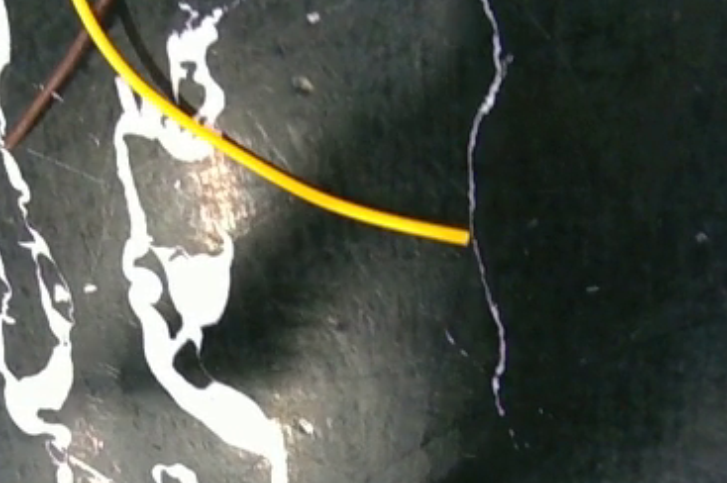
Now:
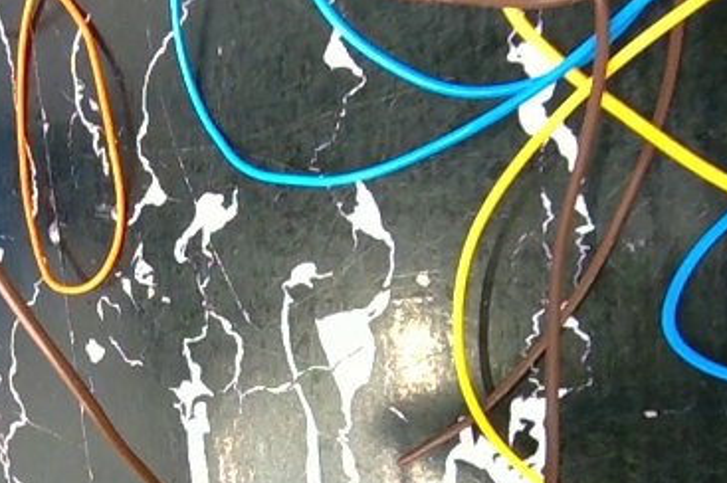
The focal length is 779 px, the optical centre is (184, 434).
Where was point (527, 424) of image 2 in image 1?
[189, 67]
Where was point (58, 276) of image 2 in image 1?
out of view
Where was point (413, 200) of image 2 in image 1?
out of view
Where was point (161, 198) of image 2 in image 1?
out of view
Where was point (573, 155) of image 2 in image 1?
out of view
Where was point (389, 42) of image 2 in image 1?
out of view
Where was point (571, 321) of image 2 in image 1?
out of view
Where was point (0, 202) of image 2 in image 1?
out of view
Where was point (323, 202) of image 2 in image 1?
out of view
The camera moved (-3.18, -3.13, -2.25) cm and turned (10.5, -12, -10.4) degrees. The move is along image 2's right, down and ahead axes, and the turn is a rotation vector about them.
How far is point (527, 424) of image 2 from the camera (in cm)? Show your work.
In image 1: (189, 67)
Lens distortion: small
Without the rotation = (189, 67) rotated by (-10.5, 12, 10.4) degrees = (401, 242)
Parallax in y = 242 - 424 = -182 px
Pixels from centre = 242 - 434 = -192 px
Depth = (focal length * move down - pixels from centre * move ahead) / parallax = (779 * (-3.13) - (-192) * (-2.25)) / (-182) = (-2438.27 - 432) / (-182) = -2870.27 / (-182) = 15.8 cm
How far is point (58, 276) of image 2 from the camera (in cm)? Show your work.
In image 1: out of view, so can't triangulate
Depth ≈ 22.8 cm
